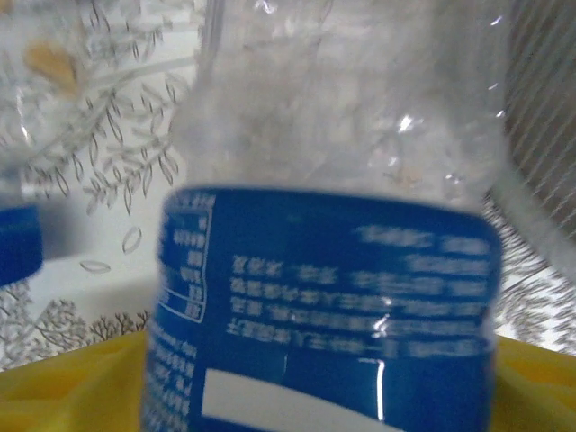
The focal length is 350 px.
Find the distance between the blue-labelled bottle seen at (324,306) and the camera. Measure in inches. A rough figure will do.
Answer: 2 in
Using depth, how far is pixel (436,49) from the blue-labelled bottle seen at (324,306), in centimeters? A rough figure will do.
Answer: 9 cm
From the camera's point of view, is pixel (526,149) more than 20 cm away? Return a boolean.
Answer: False
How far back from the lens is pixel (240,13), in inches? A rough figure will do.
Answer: 4 in
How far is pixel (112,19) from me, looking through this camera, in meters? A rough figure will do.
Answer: 0.10 m
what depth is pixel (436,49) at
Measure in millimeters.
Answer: 108 mm
